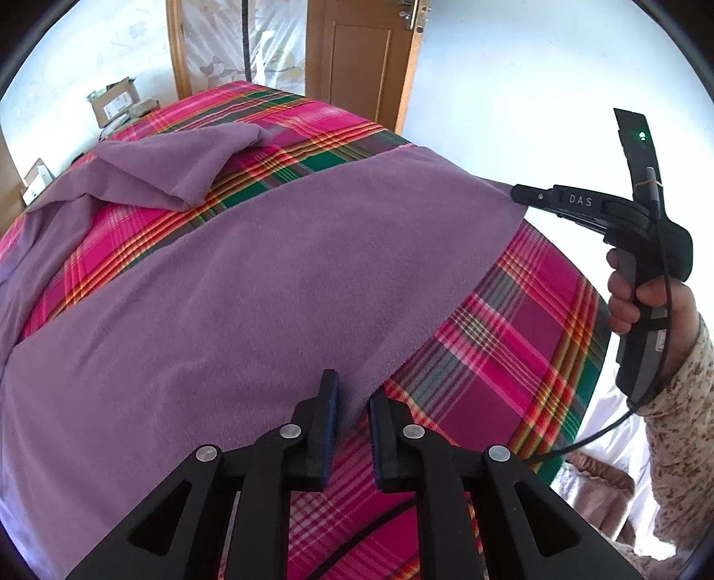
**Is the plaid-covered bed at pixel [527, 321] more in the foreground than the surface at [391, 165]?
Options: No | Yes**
Yes

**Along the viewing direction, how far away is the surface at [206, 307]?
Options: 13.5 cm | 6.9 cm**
13.5 cm

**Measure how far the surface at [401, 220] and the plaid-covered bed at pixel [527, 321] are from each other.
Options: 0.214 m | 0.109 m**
0.109 m

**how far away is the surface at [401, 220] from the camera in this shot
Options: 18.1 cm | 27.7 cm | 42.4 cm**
18.1 cm

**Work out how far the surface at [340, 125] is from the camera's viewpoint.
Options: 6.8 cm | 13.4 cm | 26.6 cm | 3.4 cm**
26.6 cm

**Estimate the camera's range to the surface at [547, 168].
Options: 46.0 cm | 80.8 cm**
80.8 cm

